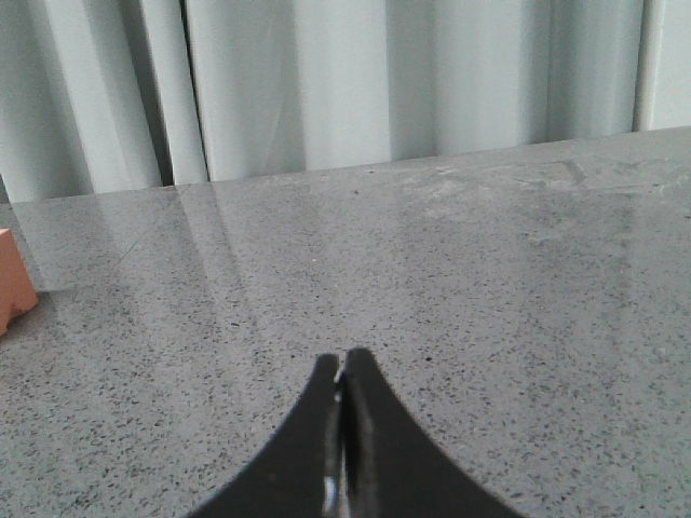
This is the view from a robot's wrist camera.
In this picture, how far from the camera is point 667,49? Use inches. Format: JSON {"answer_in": 23.7}
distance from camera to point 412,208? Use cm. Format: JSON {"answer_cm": 49.9}
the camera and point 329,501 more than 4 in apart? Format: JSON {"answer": false}
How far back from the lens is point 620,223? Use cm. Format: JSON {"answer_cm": 41.3}
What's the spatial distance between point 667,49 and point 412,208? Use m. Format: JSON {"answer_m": 0.368}
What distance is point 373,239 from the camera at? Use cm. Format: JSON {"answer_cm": 44.3}
